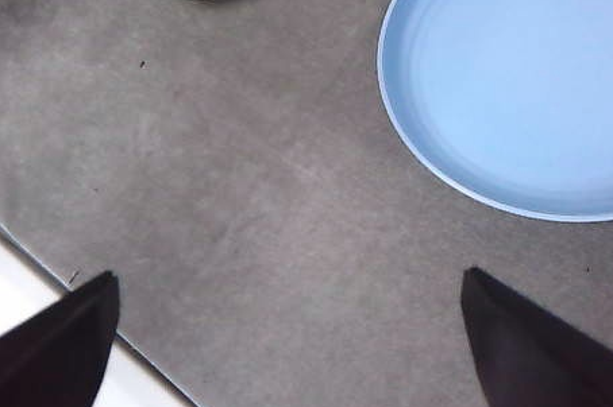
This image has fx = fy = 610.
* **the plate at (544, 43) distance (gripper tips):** 11 inches.
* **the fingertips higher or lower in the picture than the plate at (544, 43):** Lower.
